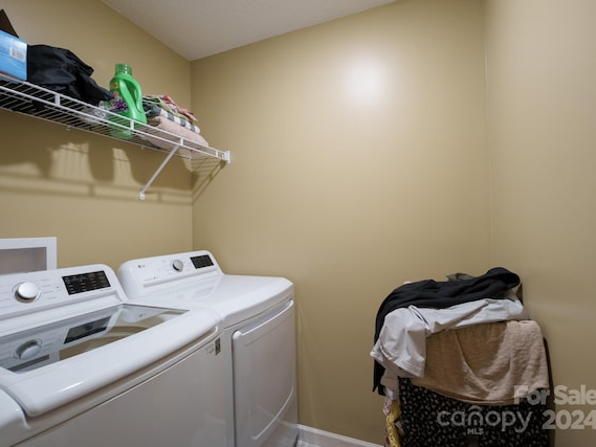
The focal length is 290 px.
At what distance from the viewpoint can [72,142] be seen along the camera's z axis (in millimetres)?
1384

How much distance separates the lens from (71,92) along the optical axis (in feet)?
3.61

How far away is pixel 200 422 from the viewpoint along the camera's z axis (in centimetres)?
89

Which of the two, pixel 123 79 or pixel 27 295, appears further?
pixel 123 79

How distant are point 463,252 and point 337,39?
1421 millimetres

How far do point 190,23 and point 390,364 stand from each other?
210 cm

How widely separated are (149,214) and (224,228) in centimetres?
50

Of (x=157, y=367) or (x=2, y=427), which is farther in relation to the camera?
(x=157, y=367)

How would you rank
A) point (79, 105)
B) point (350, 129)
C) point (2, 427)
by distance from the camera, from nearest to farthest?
point (2, 427), point (79, 105), point (350, 129)

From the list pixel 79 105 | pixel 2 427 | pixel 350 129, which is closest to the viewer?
pixel 2 427

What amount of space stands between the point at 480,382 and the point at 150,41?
7.99 feet

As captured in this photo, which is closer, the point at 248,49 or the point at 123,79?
the point at 123,79

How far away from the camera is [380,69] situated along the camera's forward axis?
1670 millimetres

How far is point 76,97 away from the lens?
113cm

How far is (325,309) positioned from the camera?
178 cm

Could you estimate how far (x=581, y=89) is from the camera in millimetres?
679

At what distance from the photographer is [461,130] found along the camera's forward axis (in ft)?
5.02

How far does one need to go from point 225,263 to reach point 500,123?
174cm

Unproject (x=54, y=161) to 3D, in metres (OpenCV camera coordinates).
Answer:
(-1.14, -0.29, 1.31)

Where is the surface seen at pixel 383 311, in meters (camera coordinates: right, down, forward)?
(0.34, 0.35, 1.17)

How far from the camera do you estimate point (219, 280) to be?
1776mm

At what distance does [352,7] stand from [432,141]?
0.91m

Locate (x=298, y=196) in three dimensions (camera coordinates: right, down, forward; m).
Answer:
(0.00, -0.17, 1.85)
